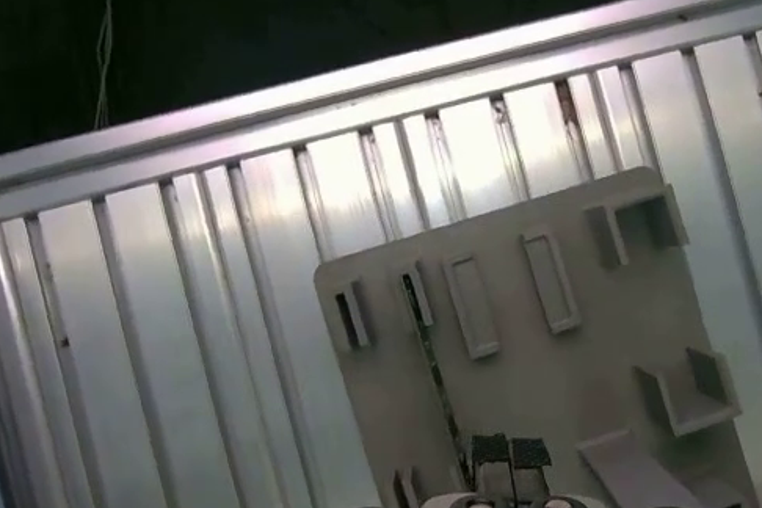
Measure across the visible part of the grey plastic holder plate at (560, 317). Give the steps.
True span ≈ 20.5 cm
Edge pixels: (363, 439), (706, 336)
Span in pixels = √((706 - 363)² + (439 - 336)²) = 358 px
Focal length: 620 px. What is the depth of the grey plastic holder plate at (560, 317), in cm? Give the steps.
Distance = focal length · true span / span in pixels = 620 · 20.5 / 358 = 35.5 cm
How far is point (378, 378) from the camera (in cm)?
35.2
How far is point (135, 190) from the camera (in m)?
0.360
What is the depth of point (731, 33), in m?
0.375
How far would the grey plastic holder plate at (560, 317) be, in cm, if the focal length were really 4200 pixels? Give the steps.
Distance = focal length · true span / span in pixels = 4200 · 20.5 / 358 = 240.5 cm
